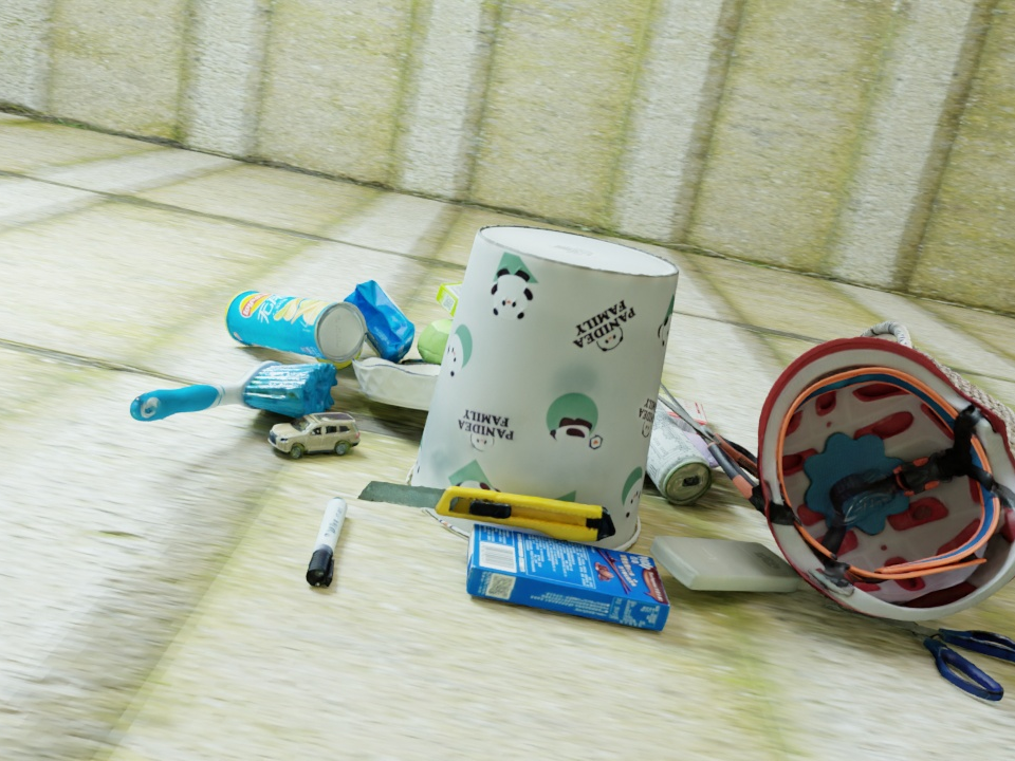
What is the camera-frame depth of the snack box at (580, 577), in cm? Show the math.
Opposite edges: (467, 558), (667, 596)
Actual size parallel to the image plane ≈ 16.4 cm
Apparent size = √((667 - 467)² + (596 - 558)²) = 204 px
Focal length ≈ 970 px
Distance from the camera = focal length × actual size / apparent size = 970 × 16.4 / 204 = 78.0 cm
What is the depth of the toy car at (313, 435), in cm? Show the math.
Opposite edges: (267, 439), (359, 432)
Actual size parallel to the image plane ≈ 9.1 cm
Apparent size = √((359 - 267)² + (439 - 432)²) = 92 px
Distance from the camera = focal length × actual size / apparent size = 970 × 9.1 / 92 = 95.9 cm
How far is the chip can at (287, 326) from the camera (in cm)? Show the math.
Opposite edges: (227, 309), (365, 338)
Actual size parallel to the image plane ≈ 16.9 cm
Apparent size = √((365 - 227)² + (338 - 309)²) = 141 px
Distance from the camera = focal length × actual size / apparent size = 970 × 16.9 / 141 = 116.3 cm
